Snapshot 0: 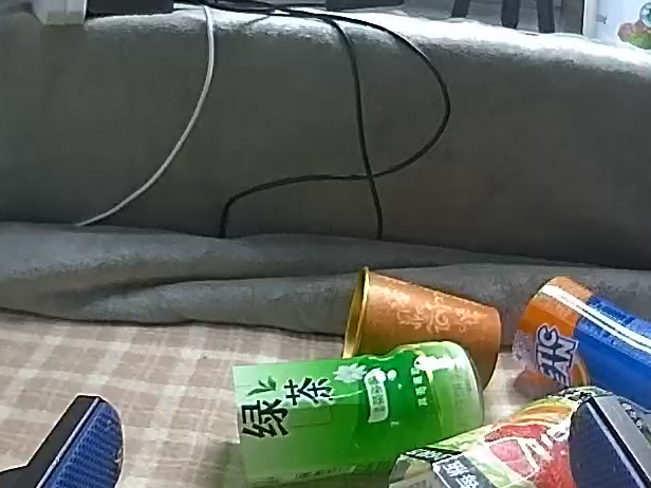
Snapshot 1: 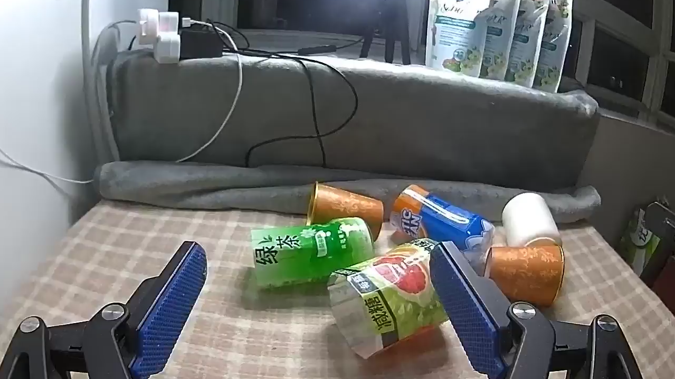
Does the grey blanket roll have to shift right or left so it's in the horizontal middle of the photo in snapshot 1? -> right
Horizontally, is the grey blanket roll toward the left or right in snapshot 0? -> left
